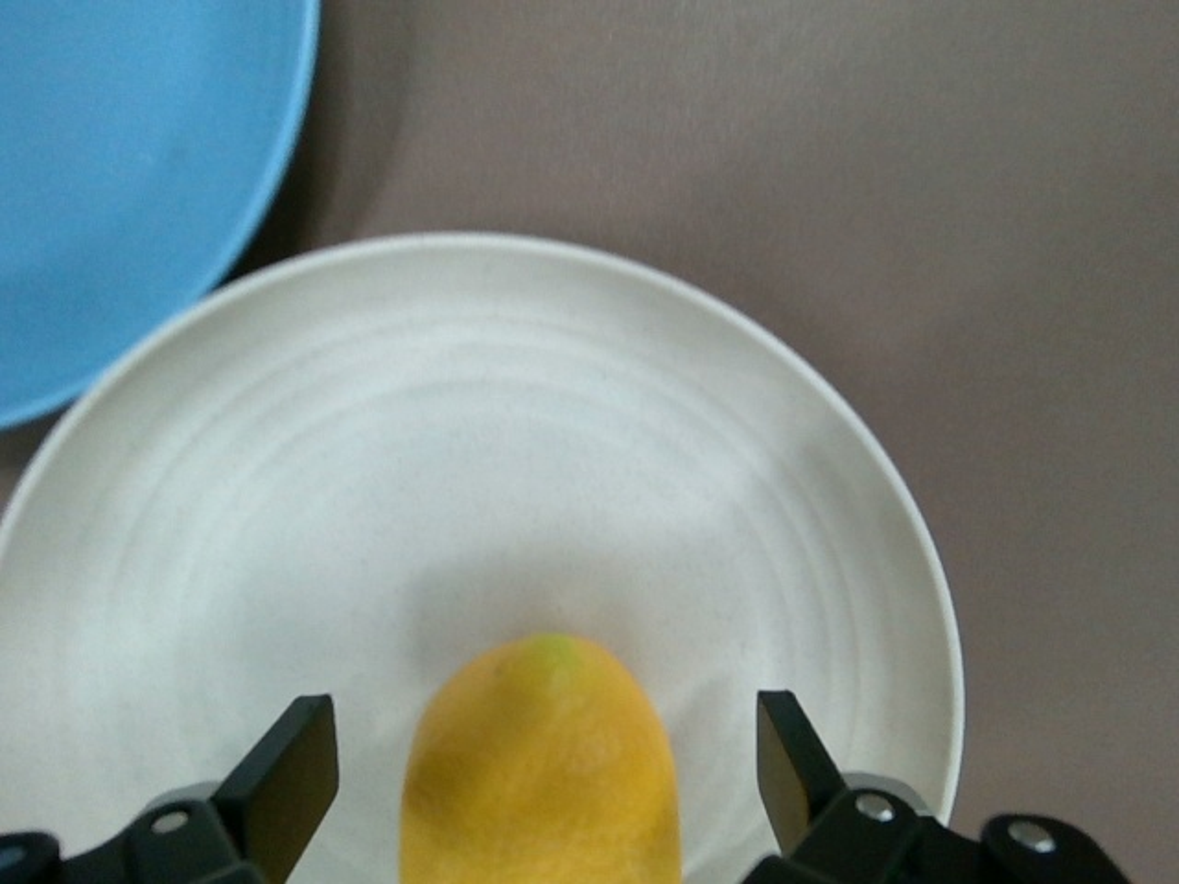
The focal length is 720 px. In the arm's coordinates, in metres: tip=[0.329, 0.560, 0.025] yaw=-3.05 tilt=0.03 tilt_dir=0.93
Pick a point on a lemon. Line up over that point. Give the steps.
Lemon: at (538, 763)
Going straight down, the gripper lands at: (547, 704)
Gap right in the picture ≈ 0.000 m
Gap up in the picture ≈ -0.005 m
Picture right, in the arm's axes = (cos(yaw), sin(yaw)) = (cos(-3.05), sin(-3.05)) = (-0.996, -0.091)
Picture up, in the arm's axes = (-sin(yaw), cos(yaw)) = (0.091, -0.996)
Move = gap right · picture right + gap up · picture up = 0.000 · (-0.996, -0.091) + (-0.005) · (0.091, -0.996) = (0.000, 0.005) m
New position = tip + move = (0.329, 0.560) + (0.000, 0.005) = (0.329, 0.565) m
Distance to move = √(0.000² + 0.005²) = 0.005 m
Lined up already (within 0.02 m)? 0.005 < 0.02, so yes
